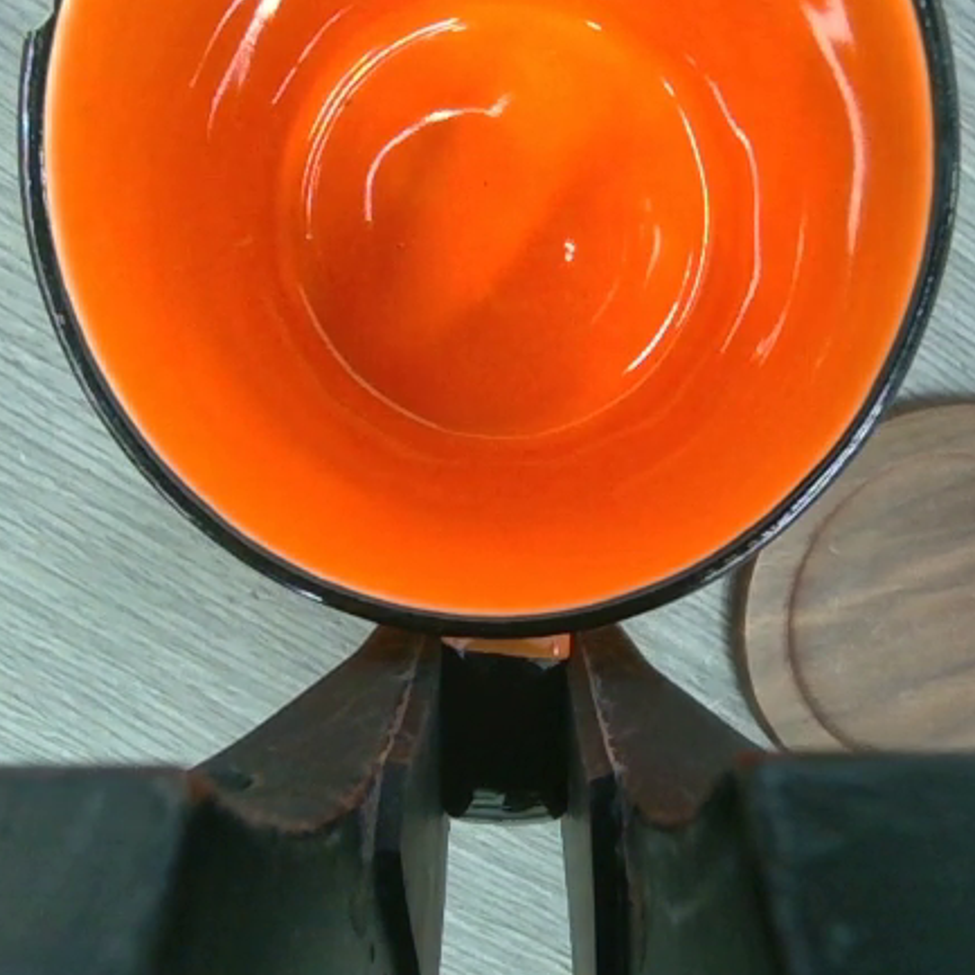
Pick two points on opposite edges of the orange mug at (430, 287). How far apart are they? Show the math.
True size ≈ 8.7 cm
Edge pixels: (43, 287), (935, 287)
Size in the image = 935 - 43 = 892 px
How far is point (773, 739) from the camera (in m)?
0.209
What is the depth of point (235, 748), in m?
0.085
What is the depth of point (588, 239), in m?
0.144
